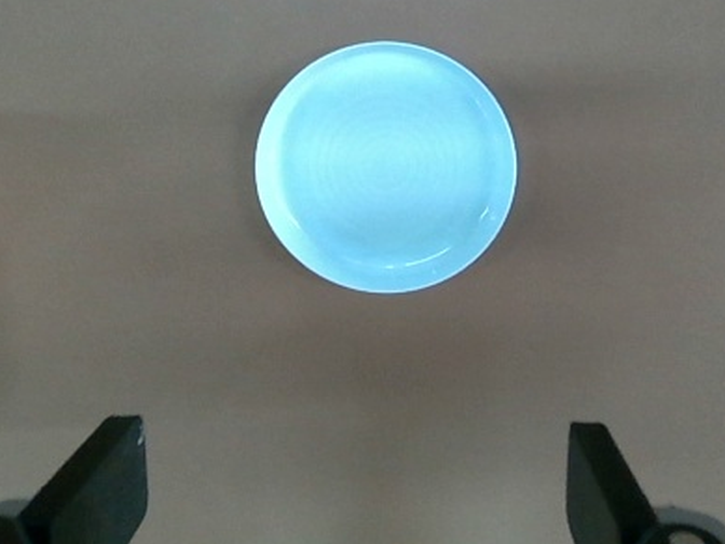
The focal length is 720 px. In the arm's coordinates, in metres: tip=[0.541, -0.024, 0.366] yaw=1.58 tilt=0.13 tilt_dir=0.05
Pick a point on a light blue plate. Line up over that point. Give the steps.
Light blue plate: at (388, 163)
Where the gripper would land: (387, 134)
Offset right in the picture ≈ 0.001 m
Offset up in the picture ≈ -0.021 m
Picture right, in the arm's axes = (cos(yaw), sin(yaw)) = (cos(1.58), sin(1.58)) = (-0.009, 1.000)
Picture up, in the arm's axes = (-sin(yaw), cos(yaw)) = (-1.000, -0.009)
Move = offset right × picture right + offset up × picture up = 0.001 × (-0.009, 1.000) + (-0.021) × (-1.000, -0.009) = (0.021, 0.001) m
Target = tip + move = (0.541, -0.024) + (0.021, 0.001) = (0.562, -0.023) m
Distance to move = √(0.021² + 0.001²) = 0.021 m
Lined up to begin with (within 0.02 m)? 0.021 ≥ 0.02, so no
